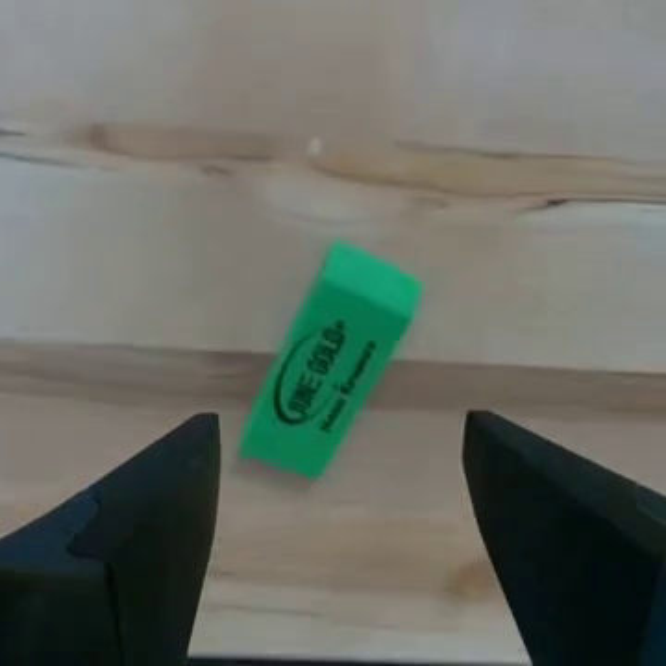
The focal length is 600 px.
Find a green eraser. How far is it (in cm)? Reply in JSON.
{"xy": [357, 311], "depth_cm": 11.6}
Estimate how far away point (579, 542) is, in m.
0.07
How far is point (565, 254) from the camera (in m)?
0.12
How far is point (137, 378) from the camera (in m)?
0.13
